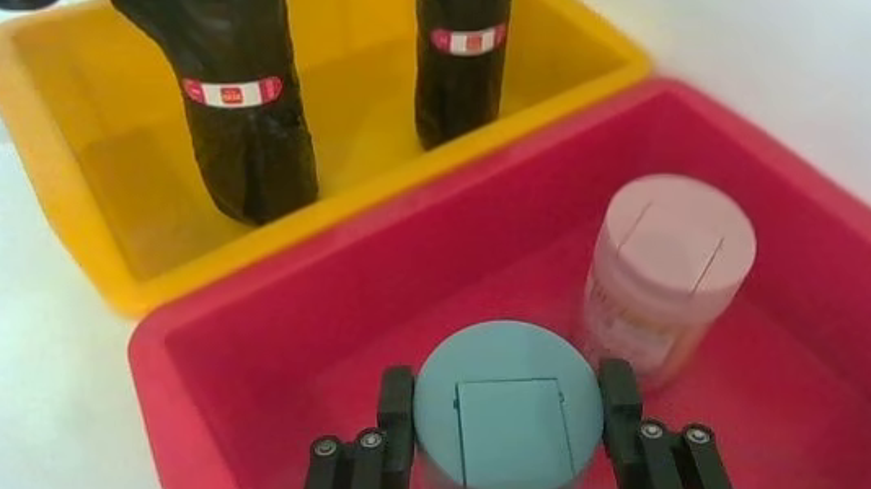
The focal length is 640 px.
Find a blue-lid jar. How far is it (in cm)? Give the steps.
Position in the image: (504, 400)
Edge pixels: (413, 410), (602, 410)
Size in the image = 602 - 413 = 189 px
Actual size ≈ 4.6 cm
Depth = focal length * actual size / size in the image = 640 * 4.6 / 189 = 15.6 cm
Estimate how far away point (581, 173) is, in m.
0.28
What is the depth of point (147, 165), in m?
0.32
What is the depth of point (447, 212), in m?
0.23
